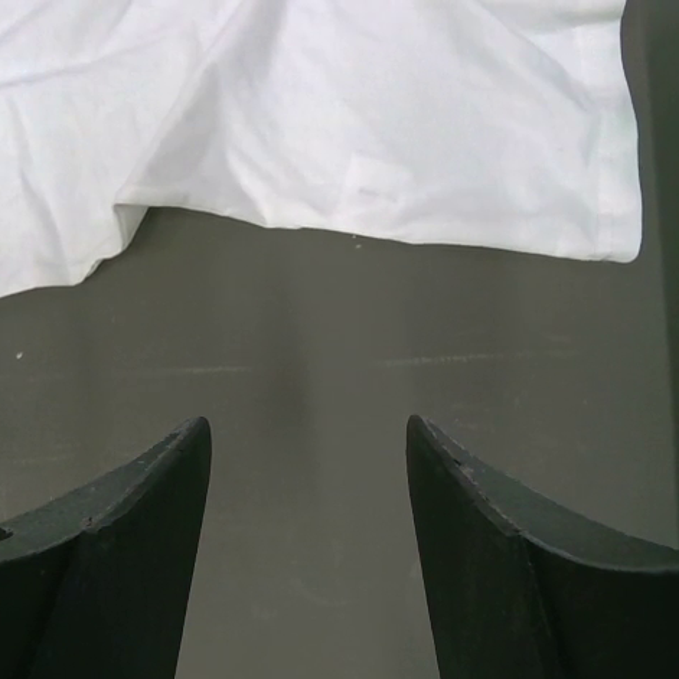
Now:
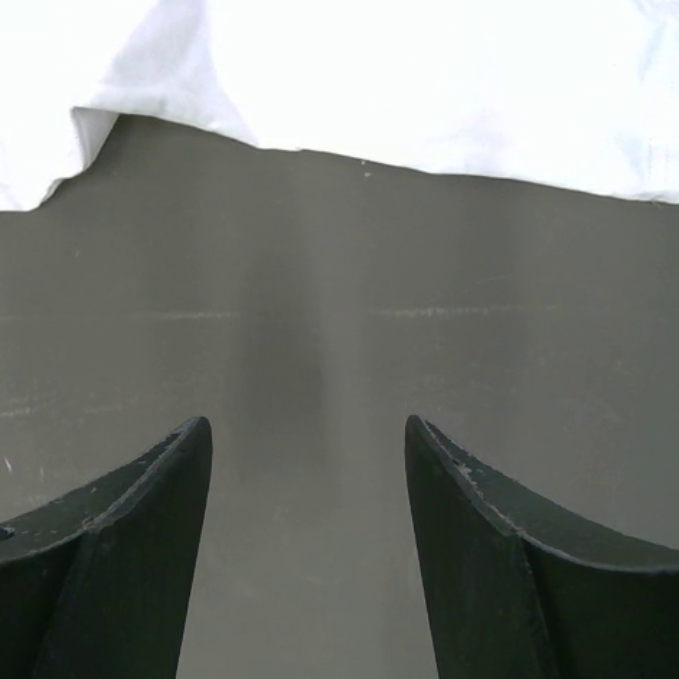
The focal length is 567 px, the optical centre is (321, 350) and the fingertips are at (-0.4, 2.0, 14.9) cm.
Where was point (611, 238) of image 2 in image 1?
[571, 294]
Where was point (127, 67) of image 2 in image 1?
[157, 170]
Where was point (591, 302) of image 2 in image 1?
[557, 348]
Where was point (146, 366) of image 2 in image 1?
[171, 414]
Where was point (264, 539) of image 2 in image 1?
[272, 561]
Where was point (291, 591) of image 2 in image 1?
[297, 608]
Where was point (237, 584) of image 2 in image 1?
[243, 601]
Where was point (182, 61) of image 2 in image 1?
[202, 161]
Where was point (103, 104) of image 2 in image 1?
[138, 200]
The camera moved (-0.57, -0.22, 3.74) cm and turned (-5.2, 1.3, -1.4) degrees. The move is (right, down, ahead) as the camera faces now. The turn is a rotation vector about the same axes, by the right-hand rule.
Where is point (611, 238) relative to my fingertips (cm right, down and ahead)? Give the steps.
Same point in image 1: (571, 294)
Lens distortion: small
With the camera's turn undone = (571, 294) rotated by (5.2, -1.3, 1.4) degrees = (561, 248)
Disparity in x = 561 - 611 = -50 px
Pixels from centre = 561 - 321 = 240 px
Depth = (focal length * move right - pixels from centre * move ahead) / disparity = (567 * (-0.57) - 240 * 3.74) / (-50) = (-323.19 - 897.6) / (-50) = -1220.79 / (-50) = 24.4 cm
Right of the camera = (x - centre x) * depth / focal length = (611 - 321) * 24.4 / 567 = 12.5 cm
Down from the camera = (y - centre y) * depth / focal length = (238 - 350) * 24.4 / 567 = -4.8 cm
Offset = (right, down, depth) - fingertips = (12.5, -4.8, 24.4) - (-0.4, 2.0, 14.9) = (12.9, -6.8, 9.5) cm
If I closed now, would that point be between the fingertips? no
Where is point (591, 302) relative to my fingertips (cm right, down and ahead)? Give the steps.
Same point in image 1: (557, 348)
Lens distortion: small
With the camera's turn undone = (557, 348) rotated by (5.2, -1.3, 1.4) degrees = (544, 302)
Disparity in x = 544 - 591 = -47 px
Pixels from centre = 544 - 321 = 223 px
Depth = (focal length * move right - pixels from centre * move ahead) / disparity = (567 * (-0.57) - 223 * 3.74) / (-47) = (-323.19 - 834.02) / (-47) = -1157.21 / (-47) = 24.6 cm
Right of the camera = (x - centre x) * depth / focal length = (591 - 321) * 24.6 / 567 = 11.7 cm
Down from the camera = (y - centre y) * depth / focal length = (302 - 350) * 24.6 / 567 = -2.1 cm
Offset = (right, down, depth) - fingertips = (11.7, -2.1, 24.6) - (-0.4, 2.0, 14.9) = (12.1, -4.1, 9.7) cm
If I closed now, would that point be between the fingertips? no
